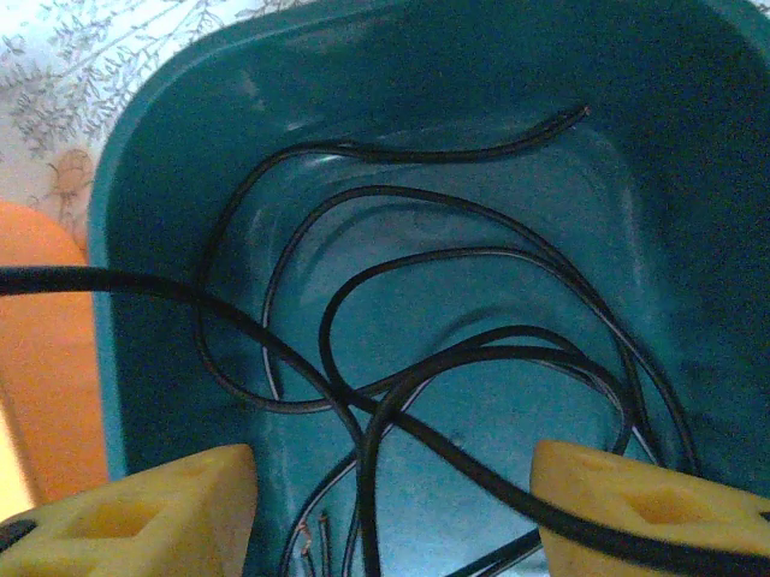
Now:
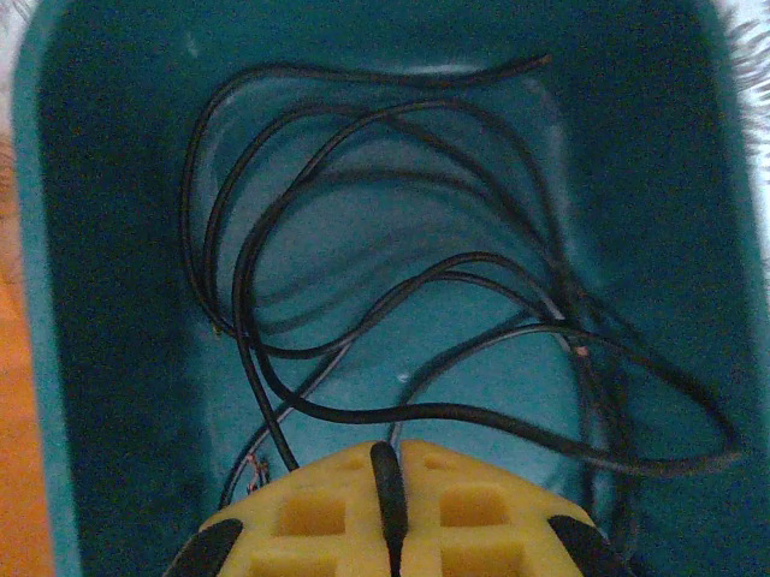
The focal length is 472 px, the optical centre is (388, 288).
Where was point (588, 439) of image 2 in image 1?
hidden
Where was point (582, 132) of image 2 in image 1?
[656, 193]
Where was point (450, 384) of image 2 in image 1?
[505, 457]
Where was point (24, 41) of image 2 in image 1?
[96, 181]
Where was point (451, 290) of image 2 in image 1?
[507, 360]
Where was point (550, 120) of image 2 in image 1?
[620, 177]
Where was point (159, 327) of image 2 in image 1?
[224, 397]
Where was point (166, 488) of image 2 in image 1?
hidden
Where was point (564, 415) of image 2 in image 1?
hidden
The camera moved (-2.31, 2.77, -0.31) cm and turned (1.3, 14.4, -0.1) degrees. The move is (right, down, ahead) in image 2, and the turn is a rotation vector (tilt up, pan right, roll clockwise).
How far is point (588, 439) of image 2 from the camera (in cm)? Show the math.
Same point in image 1: hidden, so can't triangulate
Depth: about 16.9 cm
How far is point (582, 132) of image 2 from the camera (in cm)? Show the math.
Same point in image 1: (656, 193)
Lens distortion: small
Without the rotation = (656, 193) rotated by (-1.3, -14.4, 0.1) degrees = (516, 213)
Shift in y = 213 - 132 = 81 px
Pixels from centre = 213 - 288 = -75 px
Depth = (focal length * move down - pixels from centre * move ahead) / shift = (472 * 2.77 - (-75) * (-0.31)) / 81 = (1307.44 - 23.25) / 81 = 1284.19 / 81 = 15.9 cm
